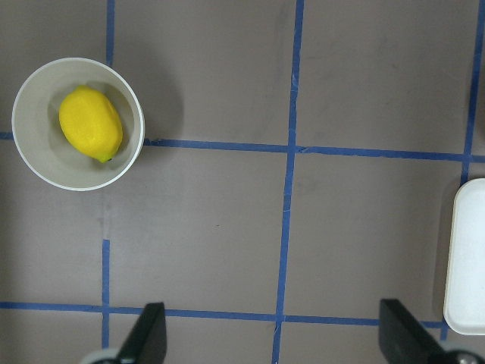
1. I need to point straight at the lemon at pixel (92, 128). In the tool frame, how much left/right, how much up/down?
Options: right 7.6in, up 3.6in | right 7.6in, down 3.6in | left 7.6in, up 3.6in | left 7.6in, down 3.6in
left 7.6in, up 3.6in
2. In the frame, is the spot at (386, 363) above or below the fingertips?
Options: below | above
below
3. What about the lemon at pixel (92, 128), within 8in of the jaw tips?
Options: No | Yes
No
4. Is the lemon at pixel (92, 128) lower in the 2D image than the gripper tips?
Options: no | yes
no
